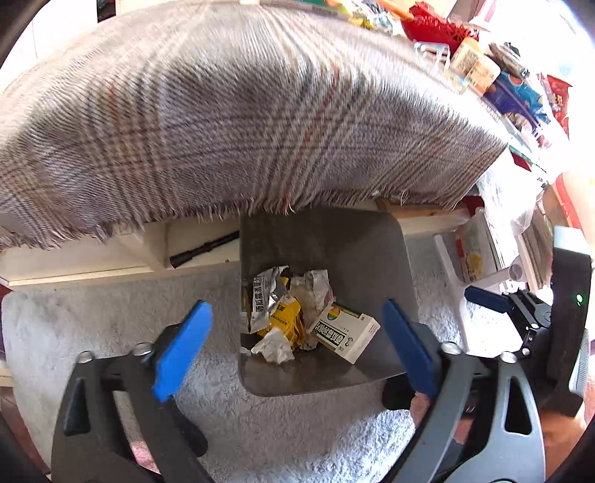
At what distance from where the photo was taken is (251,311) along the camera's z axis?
330mm

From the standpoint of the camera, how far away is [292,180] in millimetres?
186

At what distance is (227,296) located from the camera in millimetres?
393

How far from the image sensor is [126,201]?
0.460ft

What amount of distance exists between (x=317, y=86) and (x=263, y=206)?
0.13 meters

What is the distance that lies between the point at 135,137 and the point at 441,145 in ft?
0.79

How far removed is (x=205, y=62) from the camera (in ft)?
0.27

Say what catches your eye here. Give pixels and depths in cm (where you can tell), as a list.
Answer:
- plaid fringed cloth (222, 123): 11.3 cm
- white-and-green medicine box (343, 330): 29.2 cm
- crumpled white tissue (273, 345): 29.8 cm
- dark grey trash bin (356, 245)
- silver foil packet (264, 297): 34.1 cm

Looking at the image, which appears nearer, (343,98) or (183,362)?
(183,362)

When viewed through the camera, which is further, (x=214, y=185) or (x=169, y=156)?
(x=214, y=185)

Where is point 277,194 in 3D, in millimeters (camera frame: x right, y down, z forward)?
(-19, -40, 202)

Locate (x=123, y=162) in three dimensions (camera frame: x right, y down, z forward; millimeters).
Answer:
(-111, -49, 108)

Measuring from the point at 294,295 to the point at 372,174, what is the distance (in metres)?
0.25

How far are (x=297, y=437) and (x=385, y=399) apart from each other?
196 millimetres

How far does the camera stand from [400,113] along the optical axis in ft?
0.43

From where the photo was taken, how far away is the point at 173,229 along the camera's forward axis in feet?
1.22

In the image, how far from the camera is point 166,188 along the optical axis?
14.7cm

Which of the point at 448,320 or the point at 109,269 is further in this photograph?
the point at 448,320
